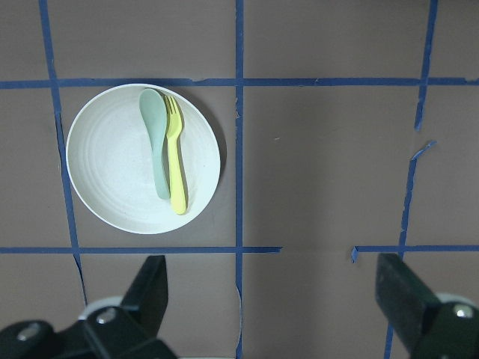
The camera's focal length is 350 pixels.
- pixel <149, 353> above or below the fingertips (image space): below
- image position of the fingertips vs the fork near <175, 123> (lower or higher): lower
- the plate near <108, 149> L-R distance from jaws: 20.3 cm left
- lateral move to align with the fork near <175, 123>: 10.8 cm left
